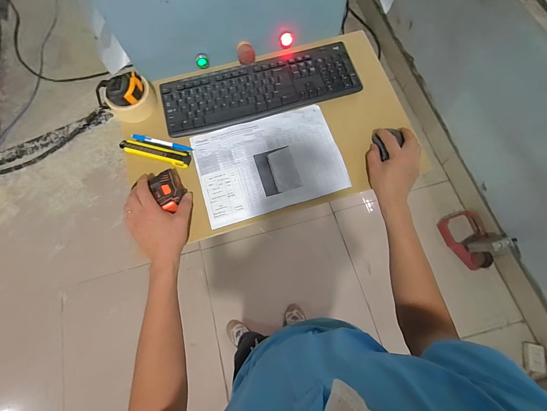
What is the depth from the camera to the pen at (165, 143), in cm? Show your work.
Edges: (131, 136), (192, 150)
Real size across the line of sight ≈ 13.4 cm
Size in the image = √((192 − 131)² + (150 − 136)²) = 63 px
Focal length ≈ 280 px
Distance from the camera = focal length × real size / size in the image = 280 × 13.4 / 63 = 59.6 cm
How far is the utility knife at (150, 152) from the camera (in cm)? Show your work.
Edges: (119, 145), (191, 162)
Real size across the line of sight ≈ 15.4 cm
Size in the image = √((191 − 119)² + (162 − 145)²) = 74 px
Distance from the camera = focal length × real size / size in the image = 280 × 15.4 / 74 = 58.3 cm
